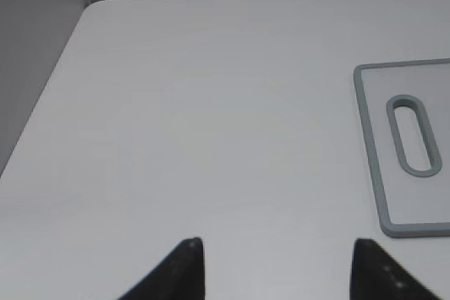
How deep is the grey handle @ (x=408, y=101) relative to the fingertips, in the gripper's pointing direction? No need to be exact. 35 centimeters.
Align with the grey handle: left or right? Right.
